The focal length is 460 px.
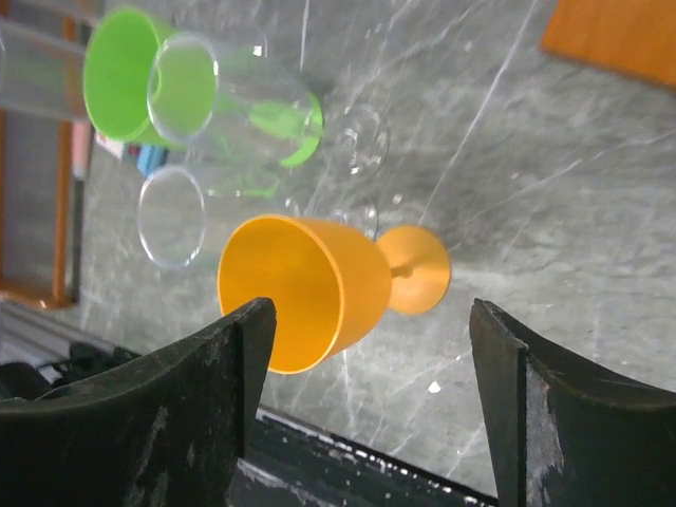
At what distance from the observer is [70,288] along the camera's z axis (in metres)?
0.656

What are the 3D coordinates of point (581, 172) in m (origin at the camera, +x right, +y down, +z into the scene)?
(0.171, -0.057, 0.304)

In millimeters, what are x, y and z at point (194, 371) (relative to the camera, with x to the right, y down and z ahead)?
(-27, 23, 92)

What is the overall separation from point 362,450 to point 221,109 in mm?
316

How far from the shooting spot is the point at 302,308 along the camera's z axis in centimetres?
29.3

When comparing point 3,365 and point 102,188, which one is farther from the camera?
point 102,188

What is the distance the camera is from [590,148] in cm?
29.9

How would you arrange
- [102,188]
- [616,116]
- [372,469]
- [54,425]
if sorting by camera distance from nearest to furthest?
[54,425], [616,116], [372,469], [102,188]

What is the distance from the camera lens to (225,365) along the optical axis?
10.8cm

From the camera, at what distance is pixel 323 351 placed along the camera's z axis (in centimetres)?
23.9

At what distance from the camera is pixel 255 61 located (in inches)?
10.71

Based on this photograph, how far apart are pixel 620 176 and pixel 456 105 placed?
13.3 centimetres

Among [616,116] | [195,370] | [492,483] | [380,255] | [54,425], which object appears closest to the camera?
[54,425]

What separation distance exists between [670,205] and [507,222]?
10.7cm

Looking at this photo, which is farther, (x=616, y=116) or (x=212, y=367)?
(x=616, y=116)

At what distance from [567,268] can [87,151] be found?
58.7 centimetres

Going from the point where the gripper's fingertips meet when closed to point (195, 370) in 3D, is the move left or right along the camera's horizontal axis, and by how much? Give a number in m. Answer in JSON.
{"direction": "left", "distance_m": 0.039}

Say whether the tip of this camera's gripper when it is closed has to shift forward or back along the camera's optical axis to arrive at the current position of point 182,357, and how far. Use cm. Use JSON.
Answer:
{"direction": "back", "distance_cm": 5.3}

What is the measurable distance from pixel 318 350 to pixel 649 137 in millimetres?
252

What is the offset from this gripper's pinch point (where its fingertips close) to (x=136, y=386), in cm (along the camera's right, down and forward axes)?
(-4.5, 0.4, -6.9)

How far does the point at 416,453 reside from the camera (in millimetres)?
385

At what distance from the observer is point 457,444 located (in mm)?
364

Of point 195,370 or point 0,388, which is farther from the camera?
point 0,388

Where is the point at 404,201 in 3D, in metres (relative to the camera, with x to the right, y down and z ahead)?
(0.056, -0.044, 0.381)

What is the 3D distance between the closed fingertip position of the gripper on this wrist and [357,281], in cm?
8.4

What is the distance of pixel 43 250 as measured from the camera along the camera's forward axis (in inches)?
26.88

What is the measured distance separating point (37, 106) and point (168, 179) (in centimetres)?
13.5
